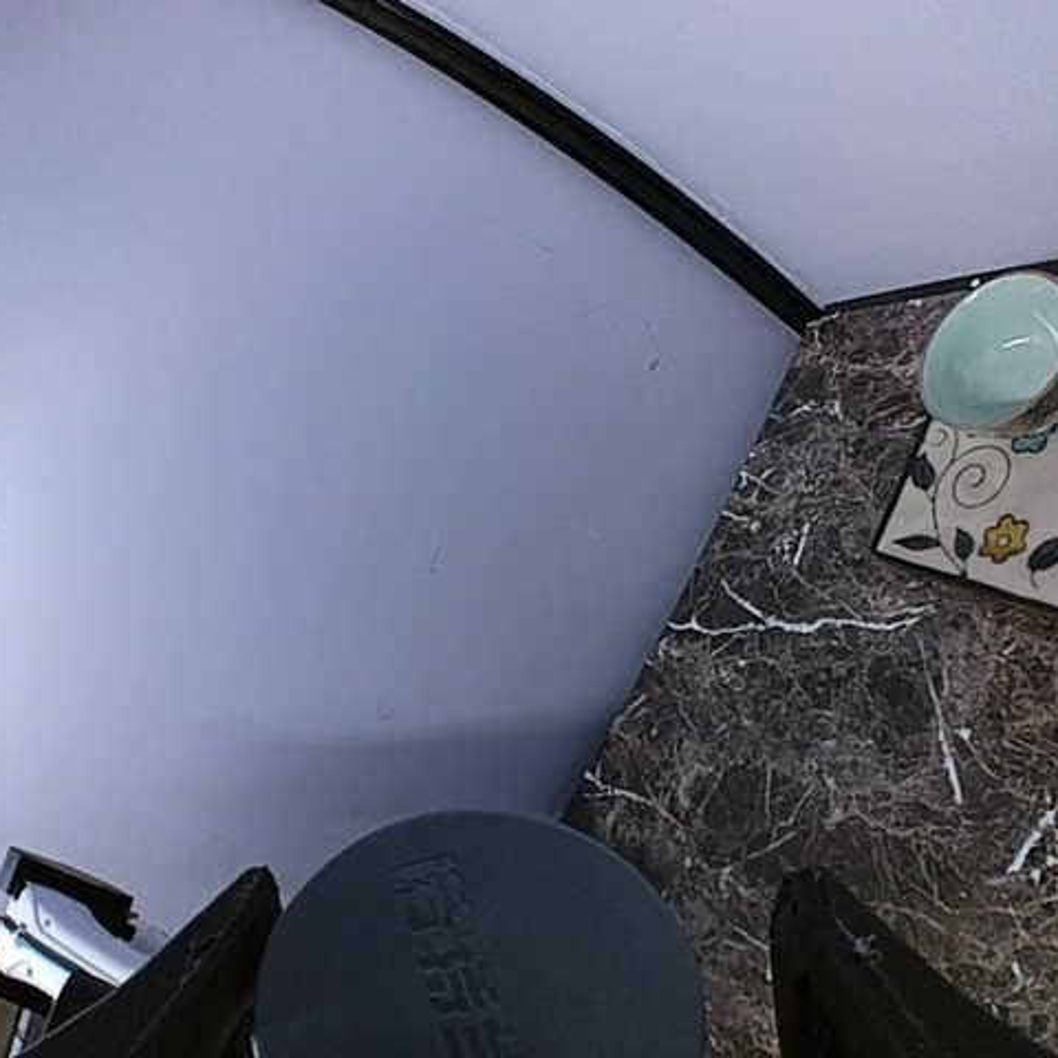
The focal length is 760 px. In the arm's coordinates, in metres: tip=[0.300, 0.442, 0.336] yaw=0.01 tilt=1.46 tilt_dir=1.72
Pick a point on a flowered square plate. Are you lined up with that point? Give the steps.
Flowered square plate: pixel (1045, 519)
Where the gripper would land if lowered vertically: (535, 913)
Gap right in the picture ≈ 0.086 m
Gap up in the picture ≈ 0.265 m
Picture right, in the arm's axes = (cos(yaw), sin(yaw)) = (cos(0.01), sin(0.01)) = (1.000, 0.010)
Picture up, in the arm's axes = (-sin(yaw), cos(yaw)) = (-0.010, 1.000)
Move = gap right * picture right + gap up * picture up = 0.086 * (1.000, 0.010) + 0.265 * (-0.010, 1.000) = (0.083, 0.266) m
Target = tip + move = (0.300, 0.442) + (0.083, 0.266) = (0.383, 0.708) m
Length of the move = sqrt(0.083^2 + 0.266^2) = 0.279 m
Lined up (within 0.02 m)? 0.279 >= 0.02, so no
